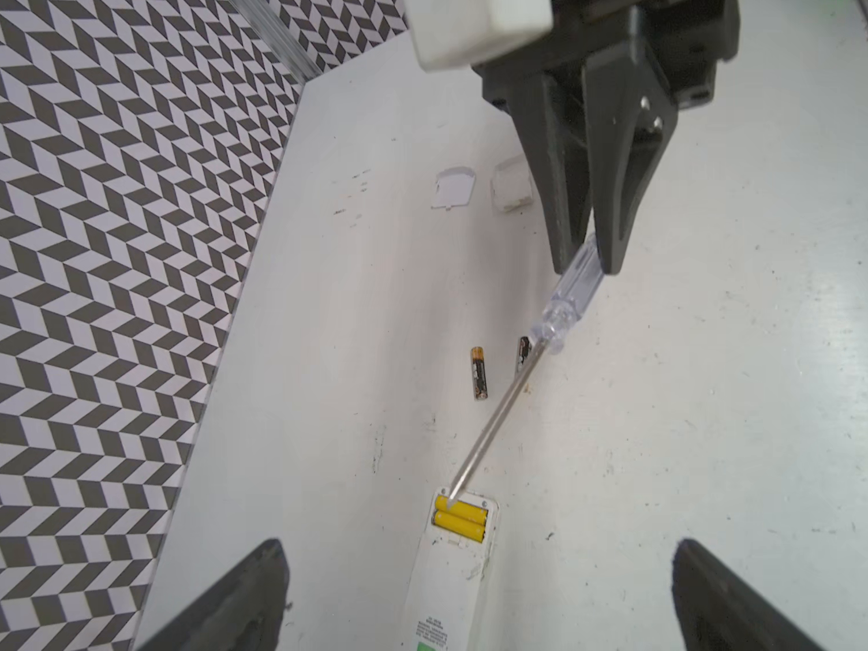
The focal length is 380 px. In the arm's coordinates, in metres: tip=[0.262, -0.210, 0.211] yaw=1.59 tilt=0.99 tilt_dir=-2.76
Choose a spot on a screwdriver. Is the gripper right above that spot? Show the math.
Screwdriver: pixel (578, 284)
Where the gripper would land: (613, 540)
Offset right in the image ~ 0.023 m, after correcting for the viewing angle (in raw pixels, the point is left of the landing spot)
Offset up in the image ~ 0.106 m
Image right, in the arm's axes = (cos(yaw), sin(yaw)) = (cos(1.59), sin(1.59)) = (-0.019, 1.000)
Image up, in the arm's axes = (-sin(yaw), cos(yaw)) = (-1.000, -0.019)
Move = offset right * image right + offset up * image up = 0.023 * (-0.019, 1.000) + 0.106 * (-1.000, -0.019) = (-0.106, 0.021) m
New position = tip + move = (0.262, -0.210) + (-0.106, 0.021) = (0.156, -0.189) m
Distance to move = sqrt((-0.106)**2 + 0.021**2) = 0.108 m
Lined up (within 0.02 m)? 0.108 >= 0.02, so no
